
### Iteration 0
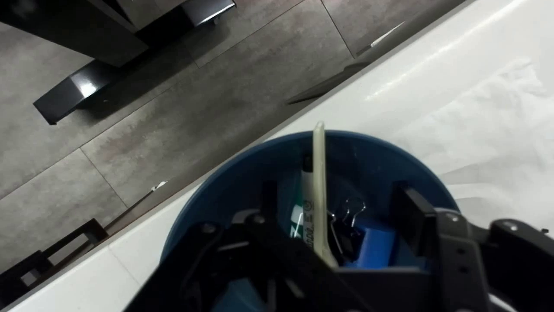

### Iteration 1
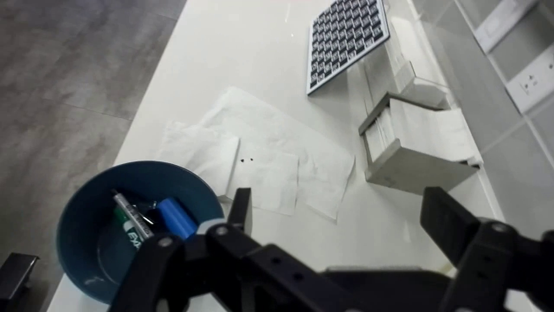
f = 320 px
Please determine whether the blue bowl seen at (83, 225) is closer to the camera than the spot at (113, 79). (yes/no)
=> yes
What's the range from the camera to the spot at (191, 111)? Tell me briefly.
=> Estimated at 53.9 cm.
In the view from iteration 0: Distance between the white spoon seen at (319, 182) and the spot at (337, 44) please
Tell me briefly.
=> Approximately 97.8 cm.
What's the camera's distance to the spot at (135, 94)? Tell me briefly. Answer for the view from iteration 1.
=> Maybe 155.8 cm.
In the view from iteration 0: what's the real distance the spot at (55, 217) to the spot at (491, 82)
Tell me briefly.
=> Somewhere around 122.0 cm.
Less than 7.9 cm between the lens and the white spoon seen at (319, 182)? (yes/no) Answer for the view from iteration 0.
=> no
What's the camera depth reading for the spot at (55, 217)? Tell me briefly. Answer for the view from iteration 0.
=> Roughly 103.5 cm from the viewpoint.
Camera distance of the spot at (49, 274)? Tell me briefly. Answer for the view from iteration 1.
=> Around 105.3 cm.
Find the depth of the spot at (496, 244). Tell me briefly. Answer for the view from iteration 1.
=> Maybe 10.1 cm.
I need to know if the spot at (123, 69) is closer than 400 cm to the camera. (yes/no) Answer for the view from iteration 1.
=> yes
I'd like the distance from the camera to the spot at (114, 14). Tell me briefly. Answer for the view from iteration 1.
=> Its depth is about 179.9 cm.
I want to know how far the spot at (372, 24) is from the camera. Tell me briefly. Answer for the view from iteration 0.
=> 105.7 cm, roughly.
